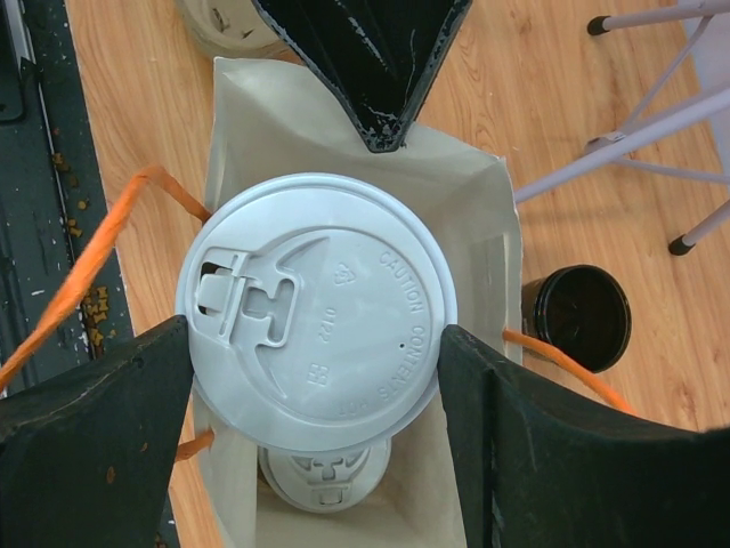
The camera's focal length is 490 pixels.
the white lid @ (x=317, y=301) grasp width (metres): 0.079
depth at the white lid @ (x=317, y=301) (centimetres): 14.6
